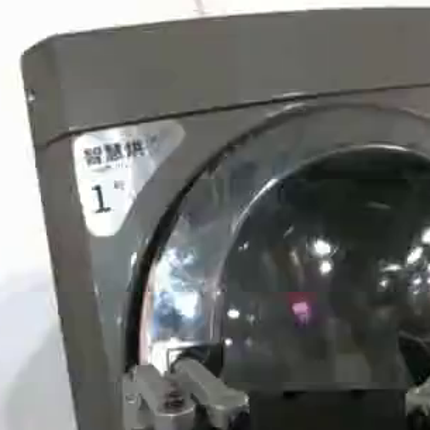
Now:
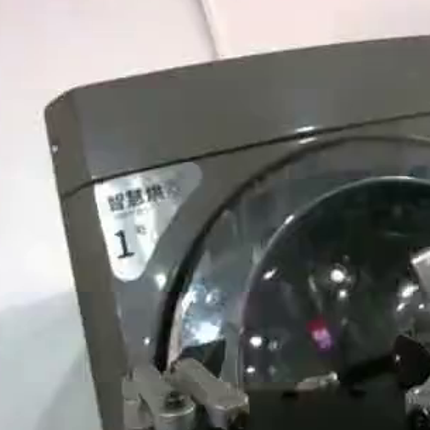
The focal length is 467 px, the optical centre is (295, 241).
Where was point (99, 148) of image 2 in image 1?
[78, 100]
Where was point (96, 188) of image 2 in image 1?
[73, 140]
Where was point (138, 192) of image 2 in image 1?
[117, 147]
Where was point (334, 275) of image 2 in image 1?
[317, 247]
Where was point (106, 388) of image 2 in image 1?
[75, 346]
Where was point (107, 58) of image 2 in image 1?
[93, 22]
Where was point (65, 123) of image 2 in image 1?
[42, 72]
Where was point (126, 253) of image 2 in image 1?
[102, 207]
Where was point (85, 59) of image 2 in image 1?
[70, 22]
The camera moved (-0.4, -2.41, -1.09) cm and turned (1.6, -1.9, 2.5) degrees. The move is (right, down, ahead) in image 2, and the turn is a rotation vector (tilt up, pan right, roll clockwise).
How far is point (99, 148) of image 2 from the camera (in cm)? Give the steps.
Match in image 1: (78, 100)
Lens distortion: small
Without the rotation = (78, 100) rotated by (-1.6, 1.9, -2.5) degrees = (93, 125)
Shift in y = 125 - 148 = -23 px
Pixels from centre = 125 - 241 = -116 px
Depth = (focal length * move down - pixels from centre * move ahead) / shift = (467 * (-2.41) - (-116) * (-1.09)) / (-23) = (-1125.47 - 126.44) / (-23) = -1251.91 / (-23) = 54.4 cm
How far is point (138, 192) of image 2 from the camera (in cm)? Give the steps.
Match in image 1: (117, 147)
Lens distortion: small
Without the rotation = (117, 147) rotated by (-1.6, 1.9, -2.5) degrees = (132, 169)
Shift in y = 169 - 192 = -23 px
Pixels from centre = 169 - 241 = -72 px
Depth = (focal length * move down - pixels from centre * move ahead) / shift = (467 * (-2.41) - (-72) * (-1.09)) / (-23) = (-1125.47 - 78.48) / (-23) = -1203.95 / (-23) = 52.3 cm
